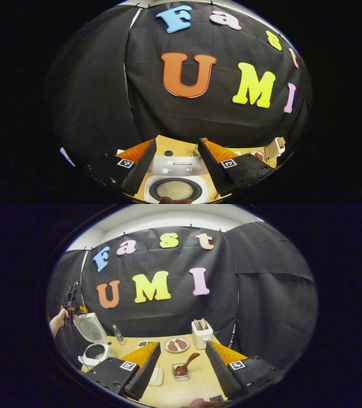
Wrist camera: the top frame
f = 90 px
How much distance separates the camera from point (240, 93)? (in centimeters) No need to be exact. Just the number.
44
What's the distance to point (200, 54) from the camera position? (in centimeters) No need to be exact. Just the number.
40
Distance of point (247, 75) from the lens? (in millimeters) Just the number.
387
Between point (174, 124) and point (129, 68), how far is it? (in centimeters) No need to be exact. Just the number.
50
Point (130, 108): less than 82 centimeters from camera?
Yep
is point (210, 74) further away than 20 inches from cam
Nope
